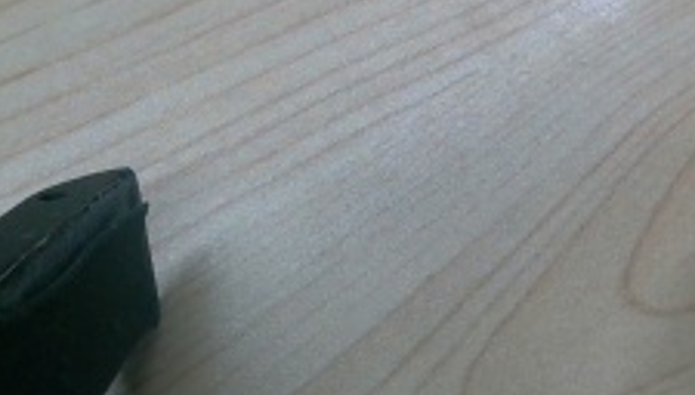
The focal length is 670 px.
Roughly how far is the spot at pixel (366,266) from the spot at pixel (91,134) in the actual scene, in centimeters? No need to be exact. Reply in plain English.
The spot at pixel (91,134) lies at a distance from the spot at pixel (366,266) of about 5 cm.
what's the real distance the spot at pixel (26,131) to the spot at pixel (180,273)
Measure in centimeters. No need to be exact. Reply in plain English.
The spot at pixel (26,131) and the spot at pixel (180,273) are 4 cm apart.
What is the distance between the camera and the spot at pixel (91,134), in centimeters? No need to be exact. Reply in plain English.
Relative to the camera, the spot at pixel (91,134) sits at a depth of 11 cm.
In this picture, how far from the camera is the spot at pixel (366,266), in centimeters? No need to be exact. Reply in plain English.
The depth at the spot at pixel (366,266) is 10 cm.
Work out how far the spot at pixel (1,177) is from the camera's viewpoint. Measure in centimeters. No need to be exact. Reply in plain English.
The range from the camera to the spot at pixel (1,177) is 11 cm.
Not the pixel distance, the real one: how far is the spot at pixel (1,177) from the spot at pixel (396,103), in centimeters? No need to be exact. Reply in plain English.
The straight-line distance between the spot at pixel (1,177) and the spot at pixel (396,103) is 6 cm.
